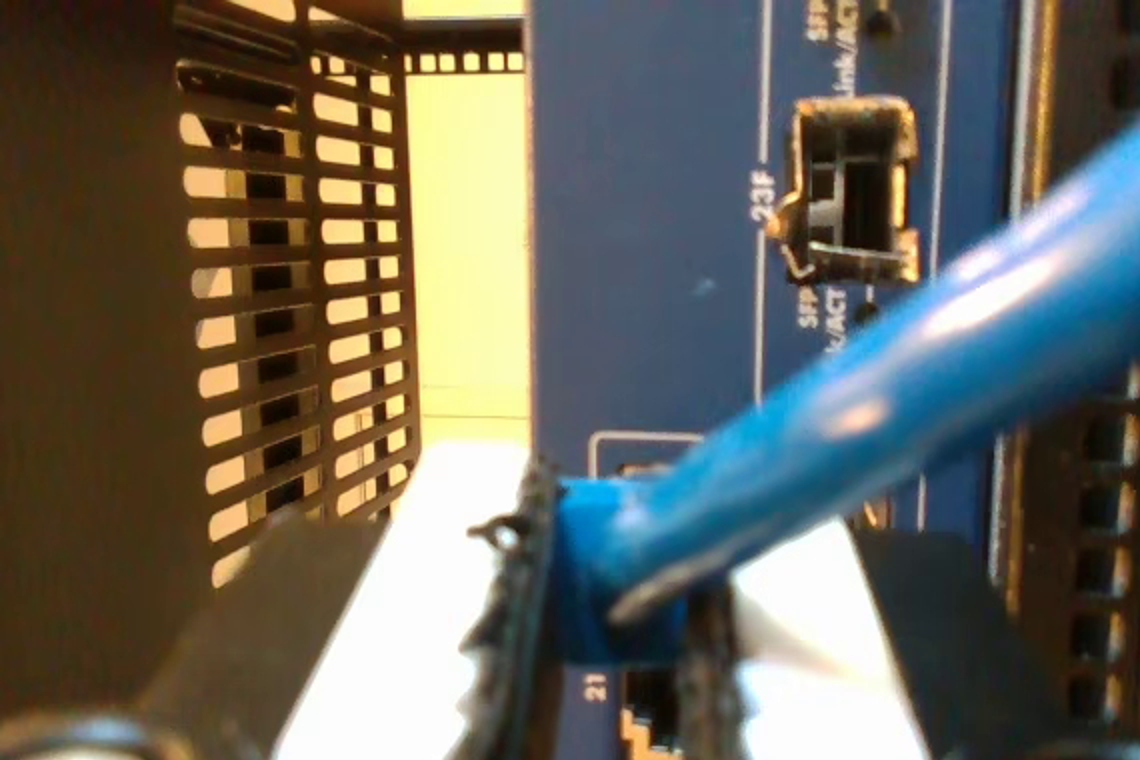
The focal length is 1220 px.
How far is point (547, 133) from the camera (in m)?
0.112
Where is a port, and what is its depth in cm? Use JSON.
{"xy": [837, 229], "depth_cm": 11.0}
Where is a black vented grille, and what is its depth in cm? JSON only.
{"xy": [291, 101], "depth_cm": 39.7}
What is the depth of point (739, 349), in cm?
11.4
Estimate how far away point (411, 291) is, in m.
0.513
